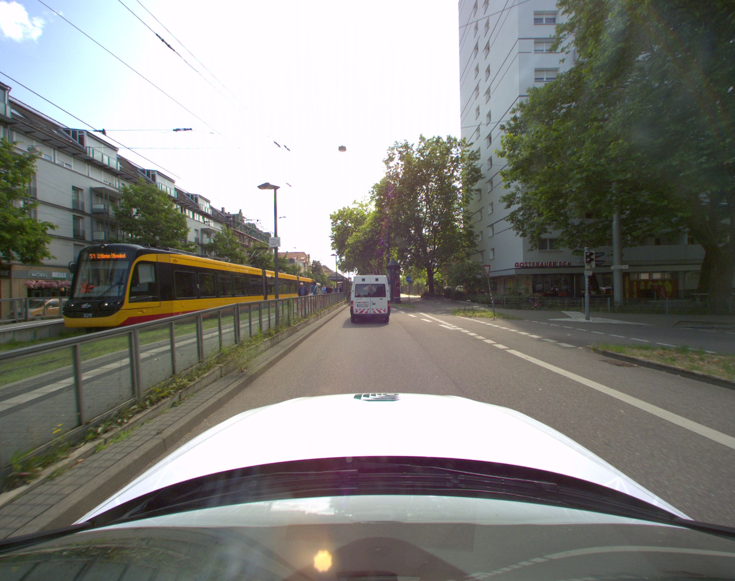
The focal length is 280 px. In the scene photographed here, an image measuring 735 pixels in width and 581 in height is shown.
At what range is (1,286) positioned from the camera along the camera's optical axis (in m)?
21.1

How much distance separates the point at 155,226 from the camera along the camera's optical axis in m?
28.2

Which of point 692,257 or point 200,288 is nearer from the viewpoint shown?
point 200,288

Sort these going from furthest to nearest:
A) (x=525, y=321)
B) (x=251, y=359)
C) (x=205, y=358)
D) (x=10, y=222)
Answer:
(x=10, y=222), (x=525, y=321), (x=251, y=359), (x=205, y=358)

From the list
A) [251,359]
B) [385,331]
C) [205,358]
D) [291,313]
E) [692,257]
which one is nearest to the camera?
[205,358]

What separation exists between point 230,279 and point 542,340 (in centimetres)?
1665

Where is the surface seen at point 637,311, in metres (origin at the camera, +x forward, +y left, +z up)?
(16.74, -16.09, -1.37)

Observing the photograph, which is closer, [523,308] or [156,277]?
[156,277]

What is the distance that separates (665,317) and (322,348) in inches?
682

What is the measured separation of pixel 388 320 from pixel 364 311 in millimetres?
1430

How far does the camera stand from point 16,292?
72.0ft

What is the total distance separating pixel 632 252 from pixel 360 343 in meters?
31.9

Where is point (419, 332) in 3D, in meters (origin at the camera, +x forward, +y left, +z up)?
(10.36, -1.77, -1.60)

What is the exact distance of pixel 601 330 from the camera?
10.1m

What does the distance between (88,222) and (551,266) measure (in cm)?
4539

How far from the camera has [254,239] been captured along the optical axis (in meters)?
65.3

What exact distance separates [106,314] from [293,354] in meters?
8.17

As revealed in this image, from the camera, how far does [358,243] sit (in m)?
38.1

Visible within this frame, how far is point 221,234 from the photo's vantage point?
151ft

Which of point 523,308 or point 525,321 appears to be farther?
point 523,308

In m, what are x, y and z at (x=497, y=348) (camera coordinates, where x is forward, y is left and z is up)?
(7.24, -3.29, -1.55)

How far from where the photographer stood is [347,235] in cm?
5025

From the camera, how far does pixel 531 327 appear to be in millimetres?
11281
